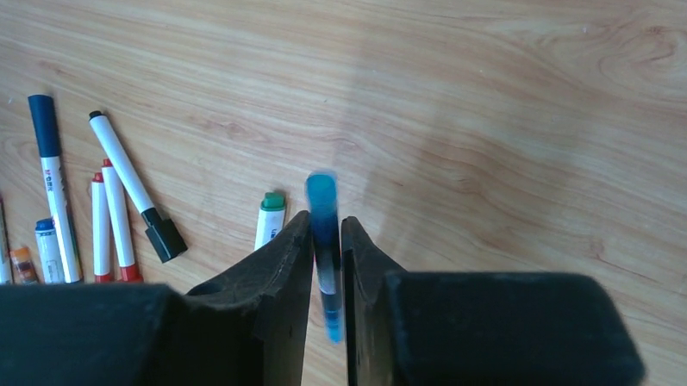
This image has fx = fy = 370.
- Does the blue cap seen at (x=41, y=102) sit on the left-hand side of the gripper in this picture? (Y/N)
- Y
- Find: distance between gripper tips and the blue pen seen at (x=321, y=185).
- 40 mm.
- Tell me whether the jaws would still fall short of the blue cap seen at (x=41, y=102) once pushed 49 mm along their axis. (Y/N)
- Y
